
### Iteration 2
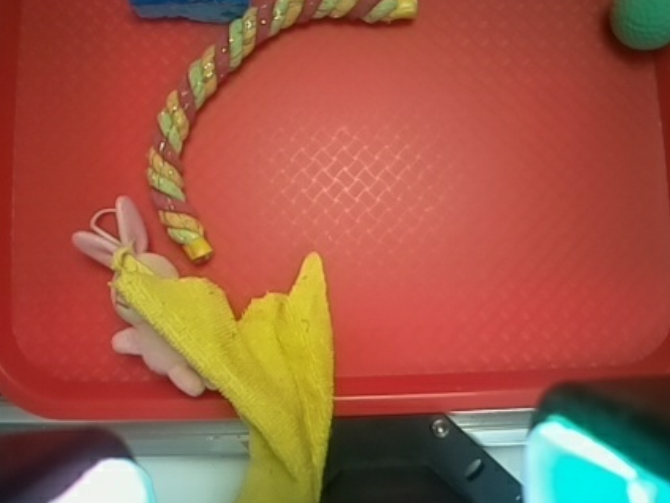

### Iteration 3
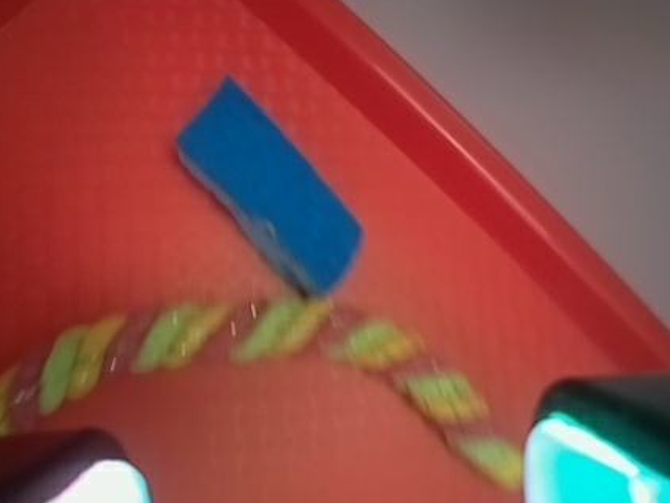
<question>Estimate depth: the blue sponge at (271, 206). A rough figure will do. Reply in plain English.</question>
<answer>From where the picture was taken, the blue sponge at (271, 206) is about 7 inches away.</answer>
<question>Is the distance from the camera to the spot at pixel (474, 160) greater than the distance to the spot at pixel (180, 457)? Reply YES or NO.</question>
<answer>YES.</answer>
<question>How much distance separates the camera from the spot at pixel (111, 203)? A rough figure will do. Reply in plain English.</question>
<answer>The picture puts the spot at pixel (111, 203) at a depth of 7 inches.</answer>
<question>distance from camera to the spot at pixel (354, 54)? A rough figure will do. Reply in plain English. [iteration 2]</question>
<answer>The range from the camera to the spot at pixel (354, 54) is 12 inches.</answer>
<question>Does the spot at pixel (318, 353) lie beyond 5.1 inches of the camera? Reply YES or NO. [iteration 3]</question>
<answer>YES.</answer>
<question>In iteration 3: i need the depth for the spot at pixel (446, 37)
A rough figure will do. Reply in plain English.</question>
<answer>The spot at pixel (446, 37) appears at a camera distance of 8 inches.</answer>
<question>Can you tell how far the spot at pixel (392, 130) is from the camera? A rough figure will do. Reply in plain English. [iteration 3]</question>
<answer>From where the picture was taken, the spot at pixel (392, 130) is about 8 inches away.</answer>
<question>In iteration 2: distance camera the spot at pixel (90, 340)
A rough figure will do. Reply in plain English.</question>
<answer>The spot at pixel (90, 340) appears at a camera distance of 11 inches.</answer>
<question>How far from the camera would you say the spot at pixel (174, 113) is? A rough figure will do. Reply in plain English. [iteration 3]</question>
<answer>The distance from the camera to the spot at pixel (174, 113) comes out to 7 inches.</answer>
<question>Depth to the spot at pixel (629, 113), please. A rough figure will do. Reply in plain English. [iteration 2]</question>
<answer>Measured from the camera, the spot at pixel (629, 113) is 12 inches away.</answer>
